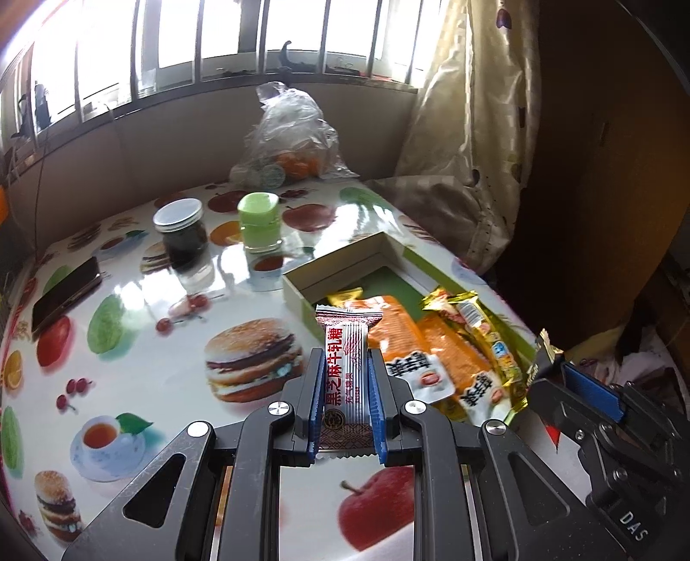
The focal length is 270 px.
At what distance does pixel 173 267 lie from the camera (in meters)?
0.298

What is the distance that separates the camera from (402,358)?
0.675ft

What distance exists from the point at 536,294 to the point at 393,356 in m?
0.852

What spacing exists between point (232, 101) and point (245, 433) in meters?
0.589

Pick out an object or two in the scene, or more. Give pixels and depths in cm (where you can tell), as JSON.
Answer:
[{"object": "box", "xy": [298, 289]}, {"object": "desk", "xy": [142, 370], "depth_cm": 19.7}]

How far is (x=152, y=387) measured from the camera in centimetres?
18.8

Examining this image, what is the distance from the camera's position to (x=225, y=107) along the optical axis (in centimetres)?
41.3

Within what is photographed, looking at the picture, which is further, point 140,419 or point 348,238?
point 348,238

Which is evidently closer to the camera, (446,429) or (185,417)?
(446,429)

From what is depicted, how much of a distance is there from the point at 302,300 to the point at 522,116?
2.221ft

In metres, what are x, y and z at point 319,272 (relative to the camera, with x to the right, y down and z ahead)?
(-0.026, -0.020, 0.289)

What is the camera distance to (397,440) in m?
0.068

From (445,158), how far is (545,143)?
1.034 feet

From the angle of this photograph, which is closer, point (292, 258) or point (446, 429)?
point (446, 429)

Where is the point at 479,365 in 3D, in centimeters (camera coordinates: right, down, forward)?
(12.5, 6.9, 21.3)

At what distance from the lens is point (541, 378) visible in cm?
9.7

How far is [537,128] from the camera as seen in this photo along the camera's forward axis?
43.4 cm

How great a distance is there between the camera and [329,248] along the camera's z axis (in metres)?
0.350
